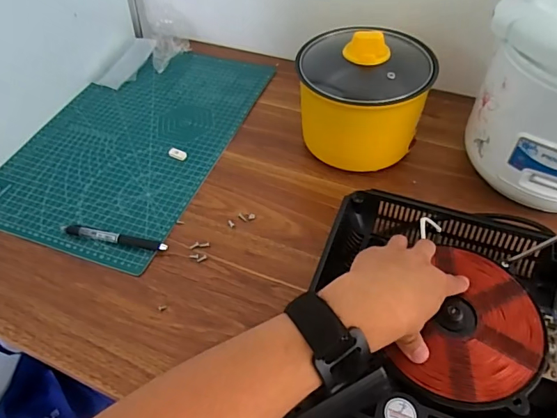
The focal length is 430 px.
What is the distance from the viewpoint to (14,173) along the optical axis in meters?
0.61

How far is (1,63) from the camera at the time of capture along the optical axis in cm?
58.9

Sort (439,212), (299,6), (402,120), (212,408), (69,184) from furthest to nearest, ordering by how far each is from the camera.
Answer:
(299,6) → (69,184) → (402,120) → (439,212) → (212,408)

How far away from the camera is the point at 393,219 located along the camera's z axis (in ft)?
1.67

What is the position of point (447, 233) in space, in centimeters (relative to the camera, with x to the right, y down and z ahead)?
(19.3, 2.7, 49.0)

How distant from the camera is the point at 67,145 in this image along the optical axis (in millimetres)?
651

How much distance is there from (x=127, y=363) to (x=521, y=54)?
0.51m

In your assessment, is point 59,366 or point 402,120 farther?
point 402,120

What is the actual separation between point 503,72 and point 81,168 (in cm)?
55.6

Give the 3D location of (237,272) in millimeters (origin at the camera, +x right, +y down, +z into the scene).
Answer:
(-48, 73, 498)

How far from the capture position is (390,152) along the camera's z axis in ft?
1.86

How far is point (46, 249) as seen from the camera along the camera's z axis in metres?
0.52

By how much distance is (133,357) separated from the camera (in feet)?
1.44

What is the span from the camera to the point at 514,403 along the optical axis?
346 mm

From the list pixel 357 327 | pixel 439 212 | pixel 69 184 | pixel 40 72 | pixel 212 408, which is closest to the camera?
pixel 212 408

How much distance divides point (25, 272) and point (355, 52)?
0.47 meters

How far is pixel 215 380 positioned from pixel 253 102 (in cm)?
53.9

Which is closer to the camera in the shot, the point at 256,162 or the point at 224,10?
the point at 256,162

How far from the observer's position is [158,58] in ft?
2.57

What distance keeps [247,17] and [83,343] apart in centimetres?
60.5

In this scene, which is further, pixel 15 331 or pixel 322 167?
pixel 322 167

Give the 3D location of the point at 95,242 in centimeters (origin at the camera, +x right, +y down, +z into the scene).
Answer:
(-22.3, 4.1, 52.5)

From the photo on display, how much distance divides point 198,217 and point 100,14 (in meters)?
0.44
